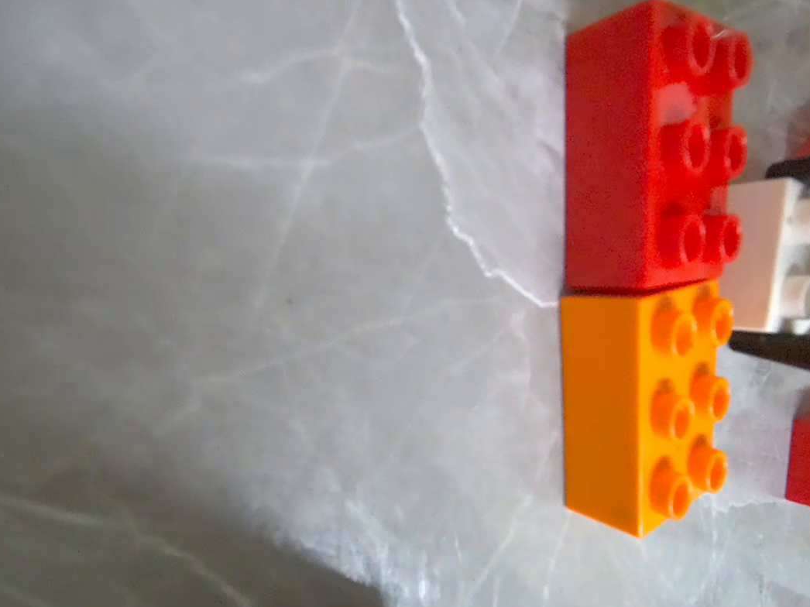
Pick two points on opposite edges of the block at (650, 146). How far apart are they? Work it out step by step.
Real span ≈ 3.7 cm
Opposite edges: (566, 146), (746, 146)
Apparent span = 746 − 566 = 180 px
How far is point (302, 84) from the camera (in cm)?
7.6
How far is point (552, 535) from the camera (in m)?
0.125
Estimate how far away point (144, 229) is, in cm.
6.6
